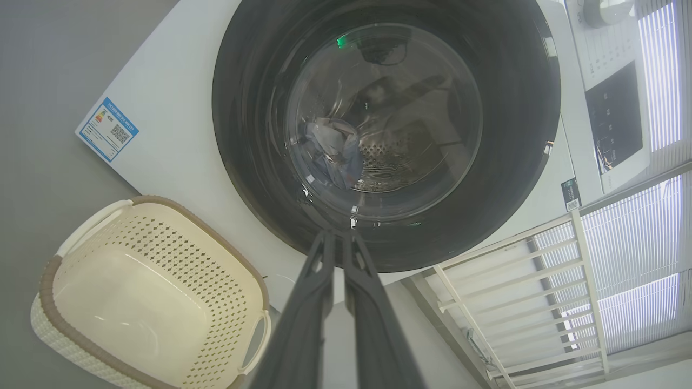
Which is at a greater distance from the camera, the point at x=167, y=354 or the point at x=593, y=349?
The point at x=593, y=349.
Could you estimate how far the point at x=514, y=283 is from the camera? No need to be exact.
138 cm.
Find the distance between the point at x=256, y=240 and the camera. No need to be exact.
50 cm.
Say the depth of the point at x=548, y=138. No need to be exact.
33 cm.
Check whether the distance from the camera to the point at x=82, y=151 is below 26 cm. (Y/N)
N.
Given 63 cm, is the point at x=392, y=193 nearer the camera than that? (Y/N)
Y.
